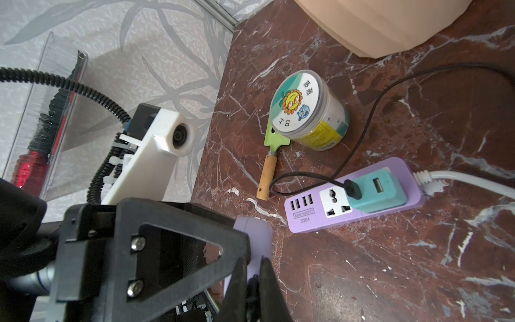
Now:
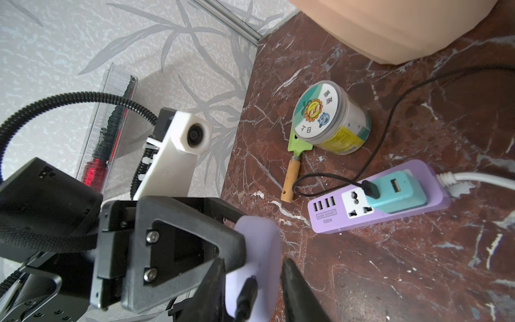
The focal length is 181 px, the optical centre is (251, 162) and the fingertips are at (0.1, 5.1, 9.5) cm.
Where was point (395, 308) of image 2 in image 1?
[370, 308]
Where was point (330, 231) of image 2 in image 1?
[307, 231]
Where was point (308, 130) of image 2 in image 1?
[286, 123]
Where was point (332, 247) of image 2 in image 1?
[309, 246]
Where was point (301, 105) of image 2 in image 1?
[279, 96]
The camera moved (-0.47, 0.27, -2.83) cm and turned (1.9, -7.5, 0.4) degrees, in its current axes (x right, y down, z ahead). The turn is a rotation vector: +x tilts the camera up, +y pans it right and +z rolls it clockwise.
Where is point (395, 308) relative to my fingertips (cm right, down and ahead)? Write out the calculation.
Same point in image 1: (370, 308)
Lens distortion: small
With the camera's turn undone = (370, 308) rotated by (-1.9, 7.5, -0.4) degrees = (413, 334)
Parallax in y = 334 - 308 = 26 px
Pixels from centre = 334 - 162 = 172 px
Depth = (focal length * move down - pixels from centre * move ahead) / parallax = (181 * 0.27 - 172 * (-2.83)) / 26 = (48.87 - (-486.76)) / 26 = 535.63 / 26 = 20.6 cm
Right of the camera ~ 16.4 cm
Down from the camera ~ 15.6 cm
From the fingertips = (right, down, depth) - fingertips = (16.4, 15.6, 20.6) - (0.1, 5.1, 9.5) = (16.3, 10.5, 11.1) cm
Would the fingertips close on that exact spot? no
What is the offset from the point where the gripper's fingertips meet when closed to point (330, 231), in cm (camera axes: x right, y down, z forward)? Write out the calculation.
Same point in image 1: (307, 231)
Lens distortion: small
With the camera's turn undone = (307, 231) rotated by (-1.9, 7.5, -0.4) degrees = (336, 241)
Parallax in y = 241 - 231 = 10 px
Pixels from centre = 241 - 162 = 79 px
Depth = (focal length * move down - pixels from centre * move ahead) / parallax = (181 * 0.27 - 79 * (-2.83)) / 10 = (48.87 - (-223.57)) / 10 = 272.44 / 10 = 27.2 cm
Right of the camera ~ 12.0 cm
Down from the camera ~ 9.8 cm
From the fingertips = (right, down, depth) - fingertips = (12.0, 9.8, 27.2) - (0.1, 5.1, 9.5) = (11.9, 4.7, 17.7) cm
Would the fingertips close on that exact spot? no
